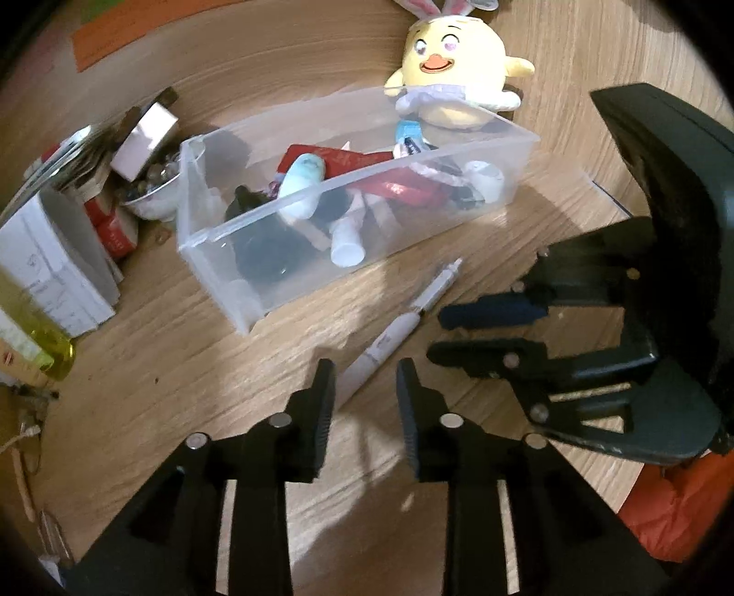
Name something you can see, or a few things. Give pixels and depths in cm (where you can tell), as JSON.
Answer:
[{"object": "clear plastic bin", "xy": [220, 239]}, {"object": "white pen", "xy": [390, 335], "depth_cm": 14.9}, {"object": "wooden desk", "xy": [152, 349], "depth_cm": 15.7}]

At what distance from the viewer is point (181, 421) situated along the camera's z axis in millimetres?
129

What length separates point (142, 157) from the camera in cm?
17.5

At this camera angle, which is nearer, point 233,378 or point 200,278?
point 200,278

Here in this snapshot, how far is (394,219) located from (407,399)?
0.110m

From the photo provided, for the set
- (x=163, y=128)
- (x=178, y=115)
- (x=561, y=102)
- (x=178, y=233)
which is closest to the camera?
(x=178, y=233)

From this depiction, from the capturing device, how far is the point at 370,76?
0.326m

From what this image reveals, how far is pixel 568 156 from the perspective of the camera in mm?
291

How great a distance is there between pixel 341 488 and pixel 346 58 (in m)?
0.455

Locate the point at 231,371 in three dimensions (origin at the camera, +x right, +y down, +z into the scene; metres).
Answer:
(-0.080, 0.044, 0.149)

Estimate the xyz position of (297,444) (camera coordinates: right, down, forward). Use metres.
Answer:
(-0.020, 0.043, 0.073)

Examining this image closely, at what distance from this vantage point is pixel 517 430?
124 mm

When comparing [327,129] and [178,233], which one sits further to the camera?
[327,129]

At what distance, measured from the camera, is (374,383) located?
145mm

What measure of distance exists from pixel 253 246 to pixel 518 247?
0.191m

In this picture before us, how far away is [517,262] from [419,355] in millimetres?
110

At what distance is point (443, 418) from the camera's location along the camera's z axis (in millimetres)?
77

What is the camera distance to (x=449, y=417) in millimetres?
77
